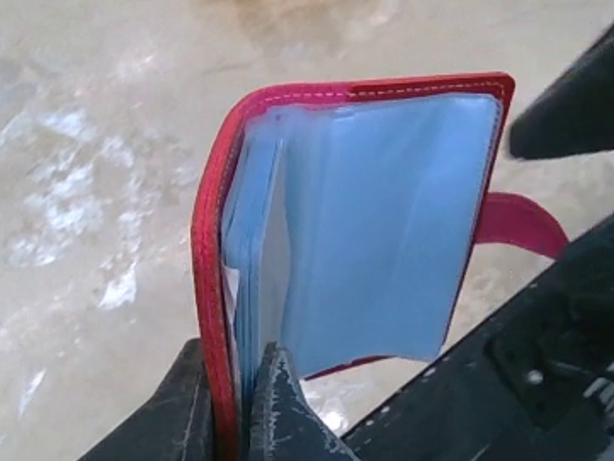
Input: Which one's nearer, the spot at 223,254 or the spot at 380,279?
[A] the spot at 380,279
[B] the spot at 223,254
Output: B
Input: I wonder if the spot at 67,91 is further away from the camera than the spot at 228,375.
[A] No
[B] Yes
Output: B
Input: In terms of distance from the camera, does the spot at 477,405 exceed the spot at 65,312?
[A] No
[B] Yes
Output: B
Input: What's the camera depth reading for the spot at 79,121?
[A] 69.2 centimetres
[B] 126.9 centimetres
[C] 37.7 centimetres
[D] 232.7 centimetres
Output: C
